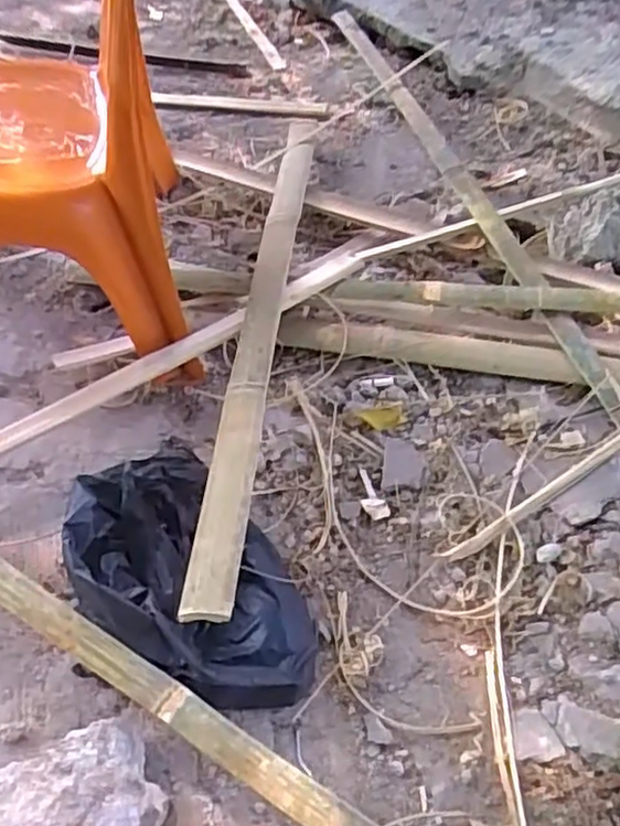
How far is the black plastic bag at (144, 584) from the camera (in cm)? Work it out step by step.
Edge pixels: (85, 473), (287, 706)
Real size ≈ 24.0 cm
Size in pixels = √((287 - 85)² + (706 - 473)²) = 308 px
Focal length ≈ 730 px
Distance from the camera = focal length × real size / size in pixels = 730 × 24.0 / 308 = 56.9 cm
